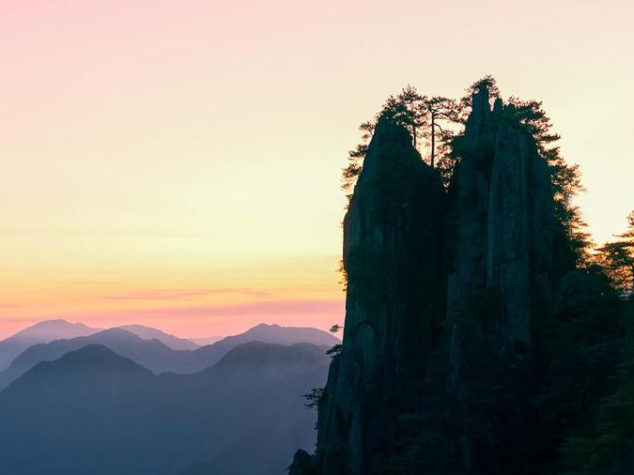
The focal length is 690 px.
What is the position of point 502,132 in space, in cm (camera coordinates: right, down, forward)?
(1674, -946, 6396)

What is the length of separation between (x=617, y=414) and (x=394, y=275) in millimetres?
28014

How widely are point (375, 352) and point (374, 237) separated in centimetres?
1169

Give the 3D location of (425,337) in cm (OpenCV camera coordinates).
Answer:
(1062, 976, 6874)

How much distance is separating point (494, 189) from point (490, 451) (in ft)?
73.6

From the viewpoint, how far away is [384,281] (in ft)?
231

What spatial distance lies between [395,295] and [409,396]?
10061mm

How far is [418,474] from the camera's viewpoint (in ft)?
185

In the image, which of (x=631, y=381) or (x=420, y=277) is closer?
(x=631, y=381)

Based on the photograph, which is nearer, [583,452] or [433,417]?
[583,452]

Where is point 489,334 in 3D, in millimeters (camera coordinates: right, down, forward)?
(14350, 8088, 59042)

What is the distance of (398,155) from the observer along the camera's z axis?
72.0 metres

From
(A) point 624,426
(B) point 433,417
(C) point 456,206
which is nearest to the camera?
(A) point 624,426

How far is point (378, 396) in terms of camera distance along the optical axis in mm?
67758

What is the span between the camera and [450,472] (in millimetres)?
54657

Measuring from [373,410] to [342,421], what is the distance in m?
3.66

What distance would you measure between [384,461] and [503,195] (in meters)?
26.3

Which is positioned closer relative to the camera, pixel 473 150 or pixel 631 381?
pixel 631 381

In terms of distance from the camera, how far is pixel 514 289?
59.9 metres

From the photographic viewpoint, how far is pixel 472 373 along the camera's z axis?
188 feet

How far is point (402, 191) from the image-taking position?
71.1 meters

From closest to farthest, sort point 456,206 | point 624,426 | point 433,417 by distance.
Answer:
1. point 624,426
2. point 433,417
3. point 456,206

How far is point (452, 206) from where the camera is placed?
70917 mm
